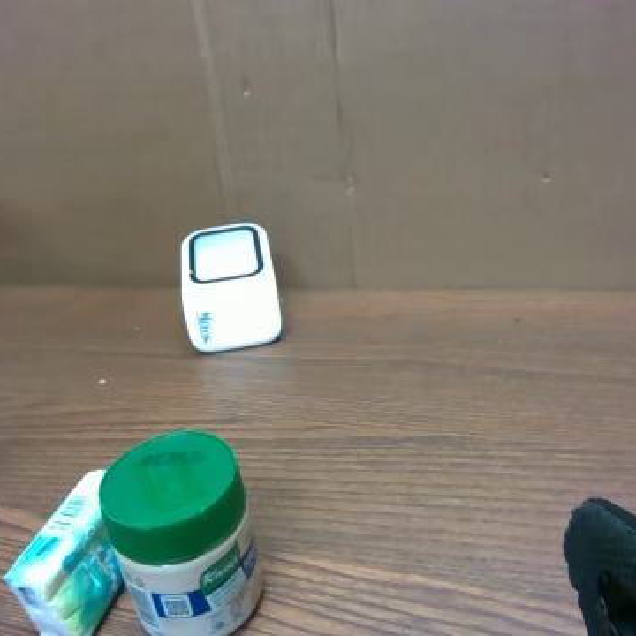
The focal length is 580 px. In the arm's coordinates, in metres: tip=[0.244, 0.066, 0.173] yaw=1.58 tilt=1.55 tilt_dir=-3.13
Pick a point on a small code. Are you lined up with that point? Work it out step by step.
Small code: pixel (142, 599)
Spot straight below the gripper: below the image
Error right in the image ≈ -0.090 m
Error up in the image ≈ 0.108 m
Image right, in the arm's axes = (cos(yaw), sin(yaw)) = (cos(1.58), sin(1.58)) = (-0.009, 1.000)
Image up, in the arm's axes = (-sin(yaw), cos(yaw)) = (-1.000, -0.009)
Move = error right × image right + error up × image up = -0.090 × (-0.009, 1.000) + 0.108 × (-1.000, -0.009) = (-0.107, -0.091) m
Goal = tip + move = (0.244, 0.066) + (-0.107, -0.091) = (0.137, -0.025) m
Length of the move = √((-0.107)² + (-0.091)²) = 0.140 m
Lined up (within 0.02 m)? 0.140 ≥ 0.02, so no
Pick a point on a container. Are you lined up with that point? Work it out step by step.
Container: pixel (172, 488)
Spot straight below the gripper: below the image
Error right in the image ≈ -0.070 m
Error up in the image ≈ 0.129 m
Image right, in the arm's axes = (cos(yaw), sin(yaw)) = (cos(1.58), sin(1.58)) = (-0.009, 1.000)
Image up, in the arm's axes = (-sin(yaw), cos(yaw)) = (-1.000, -0.009)
Move = error right × image right + error up × image up = -0.070 × (-0.009, 1.000) + 0.129 × (-1.000, -0.009) = (-0.128, -0.071) m
Goal = tip + move = (0.244, 0.066) + (-0.128, -0.071) = (0.116, -0.005) m
Length of the move = √((-0.128)² + (-0.071)²) = 0.146 m
Lined up (within 0.02 m)? 0.146 ≥ 0.02, so no
